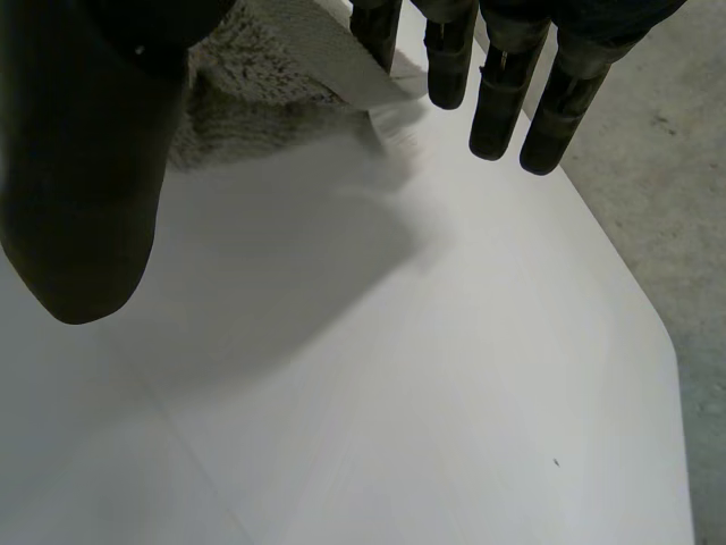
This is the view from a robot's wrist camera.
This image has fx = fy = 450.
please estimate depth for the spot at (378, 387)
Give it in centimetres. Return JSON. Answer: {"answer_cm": 17.0}
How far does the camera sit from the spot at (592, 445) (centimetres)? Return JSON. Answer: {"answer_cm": 26.4}
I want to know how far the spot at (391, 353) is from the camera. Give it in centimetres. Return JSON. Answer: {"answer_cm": 18.2}
